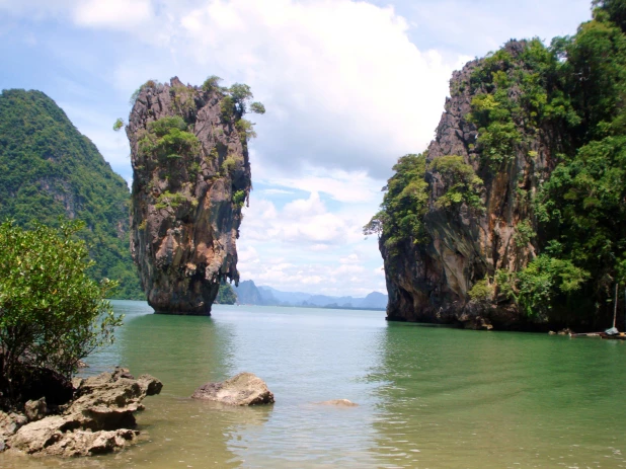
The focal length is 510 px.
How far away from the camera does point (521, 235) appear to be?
1342 inches

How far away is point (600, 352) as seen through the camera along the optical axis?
70.9 feet

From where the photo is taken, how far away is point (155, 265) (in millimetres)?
46094

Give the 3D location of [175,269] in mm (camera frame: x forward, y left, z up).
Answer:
(46281, 12376, -3197)

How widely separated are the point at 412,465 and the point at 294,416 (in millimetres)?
3350

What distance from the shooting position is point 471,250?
36.3 m

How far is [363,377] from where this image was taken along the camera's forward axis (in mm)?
15289

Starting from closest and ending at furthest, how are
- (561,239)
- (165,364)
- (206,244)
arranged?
(165,364), (561,239), (206,244)

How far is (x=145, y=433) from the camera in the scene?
832 centimetres

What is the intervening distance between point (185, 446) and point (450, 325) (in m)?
37.3

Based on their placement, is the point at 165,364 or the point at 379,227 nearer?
the point at 165,364

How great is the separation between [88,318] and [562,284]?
2846 cm

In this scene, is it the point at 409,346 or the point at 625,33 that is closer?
the point at 409,346

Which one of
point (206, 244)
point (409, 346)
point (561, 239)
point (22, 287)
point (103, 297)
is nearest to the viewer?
point (22, 287)

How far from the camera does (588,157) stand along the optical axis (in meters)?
32.0

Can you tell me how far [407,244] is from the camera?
163ft

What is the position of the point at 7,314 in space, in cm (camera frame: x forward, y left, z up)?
(816, 486, -127)

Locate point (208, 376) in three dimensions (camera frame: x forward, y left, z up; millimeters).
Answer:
(14258, 2912, -3939)

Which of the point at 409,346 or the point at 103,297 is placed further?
the point at 409,346

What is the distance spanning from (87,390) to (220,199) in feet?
126

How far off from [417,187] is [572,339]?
60.7 ft

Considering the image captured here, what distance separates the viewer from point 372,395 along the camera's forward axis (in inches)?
488

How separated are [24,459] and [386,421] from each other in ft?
19.6
